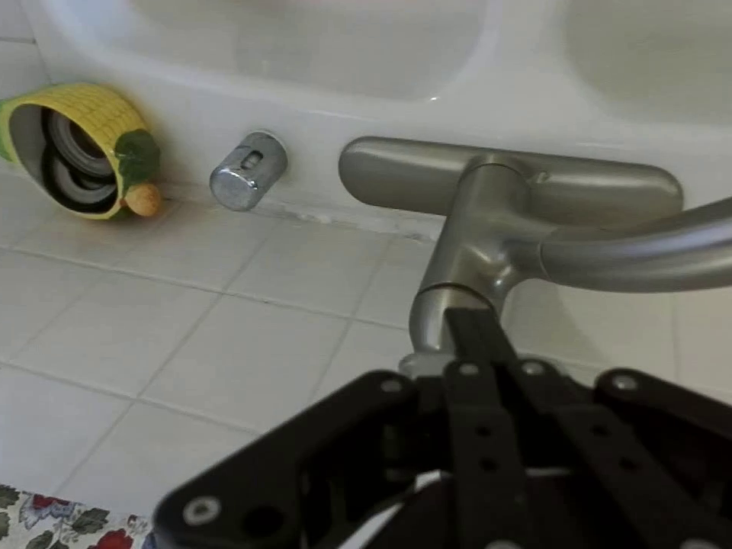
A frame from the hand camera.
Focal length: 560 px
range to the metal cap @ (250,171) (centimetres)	44.0
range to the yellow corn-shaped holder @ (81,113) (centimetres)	45.2
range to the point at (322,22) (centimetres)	41.6
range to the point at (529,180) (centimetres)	41.5
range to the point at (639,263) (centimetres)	23.9
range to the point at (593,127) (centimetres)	39.3
